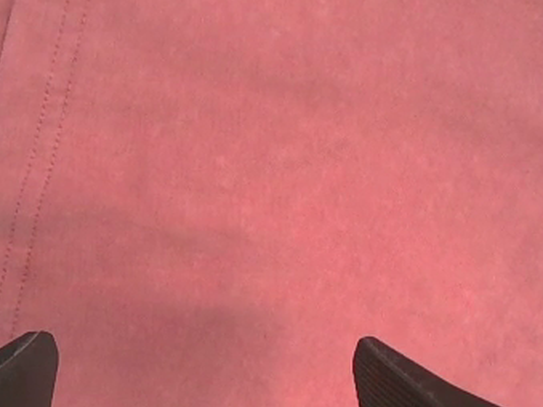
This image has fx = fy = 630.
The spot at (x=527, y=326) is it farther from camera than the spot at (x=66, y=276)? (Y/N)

Y.

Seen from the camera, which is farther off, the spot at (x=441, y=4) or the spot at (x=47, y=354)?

spot at (x=441, y=4)

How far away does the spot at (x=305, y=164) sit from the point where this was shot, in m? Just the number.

0.202

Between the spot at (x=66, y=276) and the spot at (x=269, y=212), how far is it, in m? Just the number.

0.066

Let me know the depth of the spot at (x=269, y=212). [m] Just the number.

0.200

